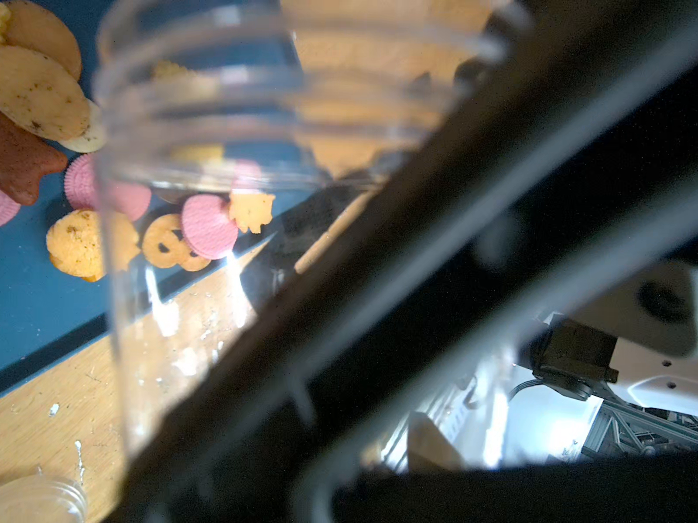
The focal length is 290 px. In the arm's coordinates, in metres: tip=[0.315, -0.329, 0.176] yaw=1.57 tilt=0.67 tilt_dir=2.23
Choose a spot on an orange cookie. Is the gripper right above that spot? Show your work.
Orange cookie: pixel (167, 251)
Spot straight below the gripper: (199, 319)
Error right in the picture ≈ -0.022 m
Error up in the picture ≈ 0.050 m
Picture right, in the arm's axes = (cos(yaw), sin(yaw)) = (cos(1.57), sin(1.57)) = (0.001, 1.000)
Picture up, in the arm's axes = (-sin(yaw), cos(yaw)) = (-1.000, 0.001)
Move = error right × picture right + error up × picture up = -0.022 × (0.001, 1.000) + 0.050 × (-1.000, 0.001) = (-0.050, -0.022) m
New position = tip + move = (0.315, -0.329) + (-0.050, -0.022) = (0.265, -0.351) m
Distance to move = √((-0.050)² + (-0.022)²) = 0.055 m
Lined up (within 0.02 m)? 0.055 ≥ 0.02, so no
